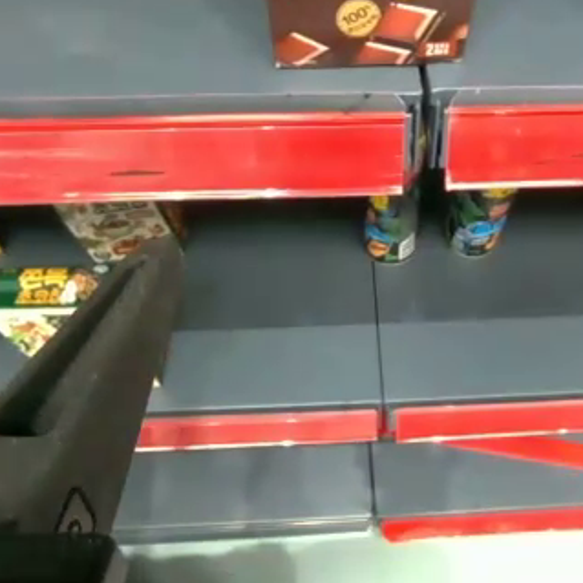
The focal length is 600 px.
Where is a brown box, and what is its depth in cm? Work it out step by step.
Pixel: (368, 2)
Opposite edges: (269, 7), (472, 7)
Apparent size = 472 - 269 = 203 px
Physical size ~ 9.4 cm
Distance from the camera = focal length * physical size / apparent size = 600 * 9.4 / 203 = 27.8 cm
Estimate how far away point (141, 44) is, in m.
0.29
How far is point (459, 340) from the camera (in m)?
0.60
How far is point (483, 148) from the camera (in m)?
0.30
